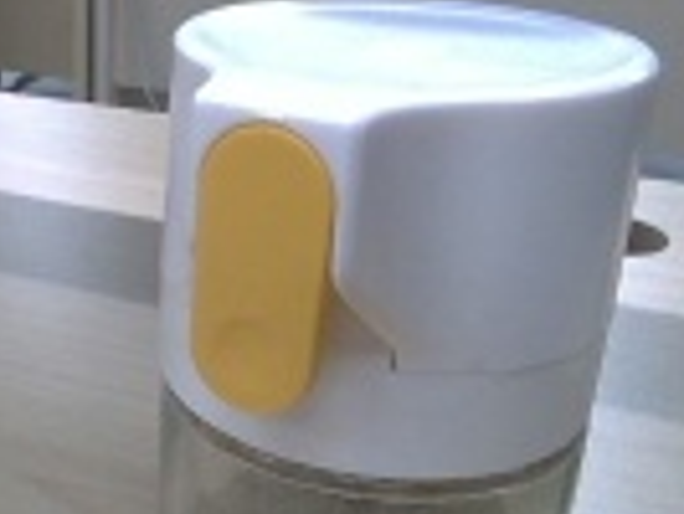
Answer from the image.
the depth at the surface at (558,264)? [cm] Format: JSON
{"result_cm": 16.8}
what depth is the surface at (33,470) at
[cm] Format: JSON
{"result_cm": 30.4}
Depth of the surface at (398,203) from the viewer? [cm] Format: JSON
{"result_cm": 15.4}
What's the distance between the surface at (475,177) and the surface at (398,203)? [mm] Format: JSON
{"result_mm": 10}
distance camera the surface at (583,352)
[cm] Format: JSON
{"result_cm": 18.1}
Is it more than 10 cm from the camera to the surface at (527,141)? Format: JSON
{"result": true}
